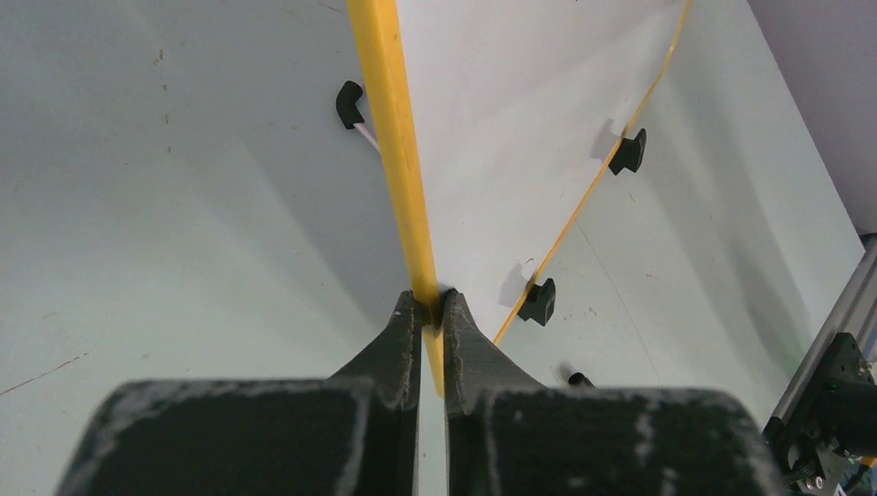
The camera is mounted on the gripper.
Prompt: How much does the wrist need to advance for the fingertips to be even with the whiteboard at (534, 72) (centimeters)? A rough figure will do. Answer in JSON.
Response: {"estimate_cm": 4}

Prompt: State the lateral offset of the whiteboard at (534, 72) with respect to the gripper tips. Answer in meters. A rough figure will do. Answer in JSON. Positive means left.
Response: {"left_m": -0.03}

